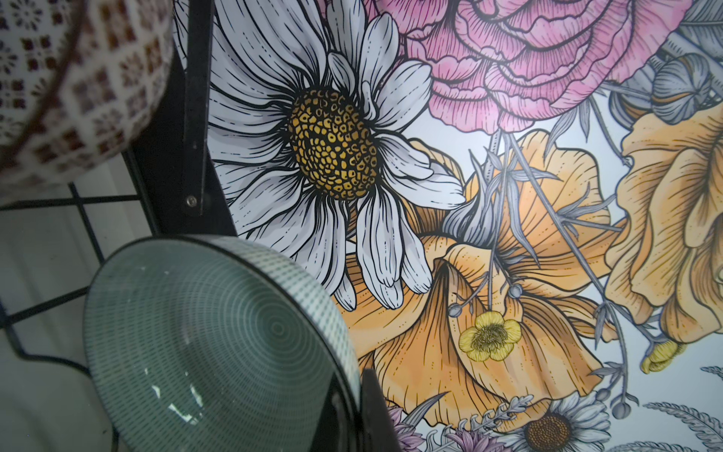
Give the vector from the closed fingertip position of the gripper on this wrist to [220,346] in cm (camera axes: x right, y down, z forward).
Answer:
(-6.7, 0.0, 3.4)

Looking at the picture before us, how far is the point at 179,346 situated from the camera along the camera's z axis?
0.401 ft

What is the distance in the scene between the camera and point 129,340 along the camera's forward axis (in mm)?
109

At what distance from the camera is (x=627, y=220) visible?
0.813 feet

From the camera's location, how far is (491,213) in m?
0.251

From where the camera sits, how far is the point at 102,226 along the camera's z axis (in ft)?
0.403

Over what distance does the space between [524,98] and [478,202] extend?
0.094 metres

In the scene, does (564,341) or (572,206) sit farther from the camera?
(564,341)

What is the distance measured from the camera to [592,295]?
0.264 m

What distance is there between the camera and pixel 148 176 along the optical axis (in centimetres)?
14.1

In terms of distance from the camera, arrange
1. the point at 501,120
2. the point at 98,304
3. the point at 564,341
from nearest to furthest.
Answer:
the point at 98,304 → the point at 501,120 → the point at 564,341

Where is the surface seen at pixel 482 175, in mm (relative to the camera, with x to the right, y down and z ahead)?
(124, -58, 244)

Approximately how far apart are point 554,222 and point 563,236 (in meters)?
0.018

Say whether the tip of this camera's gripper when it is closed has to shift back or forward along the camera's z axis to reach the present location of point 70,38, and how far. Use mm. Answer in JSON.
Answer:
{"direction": "back", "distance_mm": 53}

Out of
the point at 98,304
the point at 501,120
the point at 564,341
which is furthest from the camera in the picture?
the point at 564,341

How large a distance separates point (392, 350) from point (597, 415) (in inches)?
9.88

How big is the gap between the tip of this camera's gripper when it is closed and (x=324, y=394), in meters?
0.024

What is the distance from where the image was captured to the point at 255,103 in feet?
0.791

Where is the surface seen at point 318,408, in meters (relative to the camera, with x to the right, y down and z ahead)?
(-0.016, 0.071, 0.113)

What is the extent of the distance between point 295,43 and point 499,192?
0.759ft

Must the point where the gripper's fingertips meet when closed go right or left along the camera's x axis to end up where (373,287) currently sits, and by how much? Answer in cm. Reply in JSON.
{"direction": "right", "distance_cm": 2.2}

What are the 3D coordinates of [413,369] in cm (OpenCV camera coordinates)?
(6.8, 14.0, 29.2)

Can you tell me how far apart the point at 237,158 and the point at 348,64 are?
136 mm

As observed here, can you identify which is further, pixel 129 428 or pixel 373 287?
pixel 373 287

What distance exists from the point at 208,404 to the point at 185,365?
0.070 ft

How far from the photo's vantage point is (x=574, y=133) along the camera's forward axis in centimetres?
23.4
